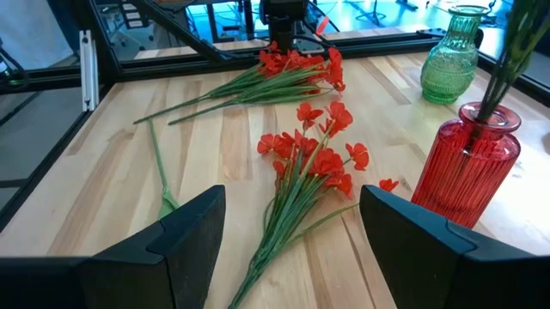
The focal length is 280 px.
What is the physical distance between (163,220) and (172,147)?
1.124 feet

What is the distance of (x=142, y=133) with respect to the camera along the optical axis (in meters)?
0.428

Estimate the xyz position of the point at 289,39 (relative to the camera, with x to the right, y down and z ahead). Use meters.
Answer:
(0.031, -0.220, 0.543)

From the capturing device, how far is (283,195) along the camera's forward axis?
286 millimetres

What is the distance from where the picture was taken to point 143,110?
0.482m

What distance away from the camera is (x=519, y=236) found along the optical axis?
256 millimetres

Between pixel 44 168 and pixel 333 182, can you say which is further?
pixel 44 168

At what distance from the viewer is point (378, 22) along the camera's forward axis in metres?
3.183

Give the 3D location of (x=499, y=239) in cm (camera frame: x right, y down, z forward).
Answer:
(20.9, 8.1, 25.5)

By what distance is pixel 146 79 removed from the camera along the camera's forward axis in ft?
1.910

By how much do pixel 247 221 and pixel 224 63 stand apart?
394 millimetres

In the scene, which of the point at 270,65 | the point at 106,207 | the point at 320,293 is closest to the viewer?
the point at 320,293

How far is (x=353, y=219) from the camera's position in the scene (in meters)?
0.283

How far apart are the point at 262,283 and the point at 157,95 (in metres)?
0.414

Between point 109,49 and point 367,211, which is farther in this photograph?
point 109,49

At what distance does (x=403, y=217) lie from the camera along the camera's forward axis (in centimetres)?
7.9

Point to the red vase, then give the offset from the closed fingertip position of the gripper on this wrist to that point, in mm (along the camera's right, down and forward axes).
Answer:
[468, 163], offset (124, -10, 82)

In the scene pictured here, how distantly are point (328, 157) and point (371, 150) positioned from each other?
0.093 metres
